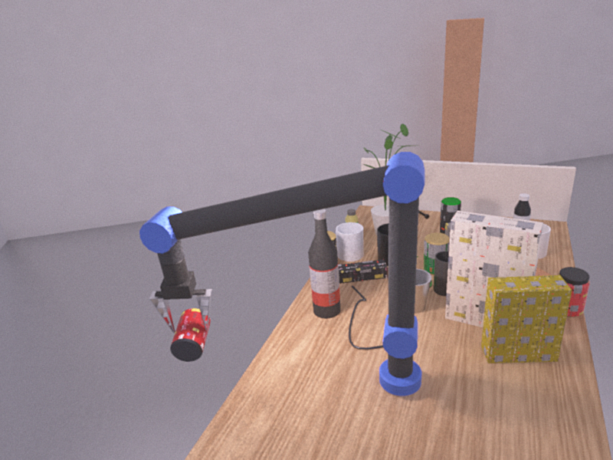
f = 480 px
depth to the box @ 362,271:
144 centimeters
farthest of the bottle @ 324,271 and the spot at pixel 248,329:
The spot at pixel 248,329
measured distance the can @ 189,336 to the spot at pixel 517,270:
76 centimeters
